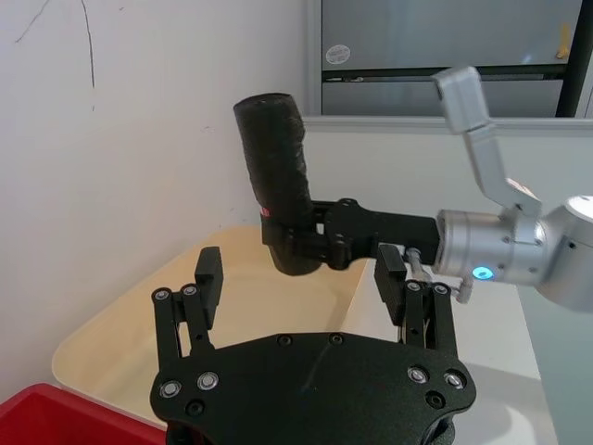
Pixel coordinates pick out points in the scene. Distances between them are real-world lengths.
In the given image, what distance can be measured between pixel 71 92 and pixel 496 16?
37.64 inches

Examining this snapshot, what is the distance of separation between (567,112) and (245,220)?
2.842 feet

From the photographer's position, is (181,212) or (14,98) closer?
(14,98)

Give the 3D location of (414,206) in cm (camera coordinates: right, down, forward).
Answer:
(25.7, -3.8, 78.5)

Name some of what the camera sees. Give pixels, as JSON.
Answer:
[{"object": "bag", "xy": [275, 175]}]

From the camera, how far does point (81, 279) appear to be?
44.7 centimetres

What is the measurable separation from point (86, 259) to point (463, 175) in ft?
2.247

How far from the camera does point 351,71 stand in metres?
0.933

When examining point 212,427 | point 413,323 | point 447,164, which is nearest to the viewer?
point 212,427

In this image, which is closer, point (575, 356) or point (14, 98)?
point (14, 98)

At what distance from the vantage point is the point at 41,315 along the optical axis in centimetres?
40.3

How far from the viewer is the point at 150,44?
19.09 inches

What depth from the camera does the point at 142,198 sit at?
1.709 feet

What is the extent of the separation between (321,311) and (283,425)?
1.661 feet

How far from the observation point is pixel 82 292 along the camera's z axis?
0.453 metres

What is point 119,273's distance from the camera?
50.4 centimetres

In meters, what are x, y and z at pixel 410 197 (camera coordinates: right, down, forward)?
(0.245, -0.056, 0.781)

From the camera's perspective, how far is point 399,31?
2.941 ft
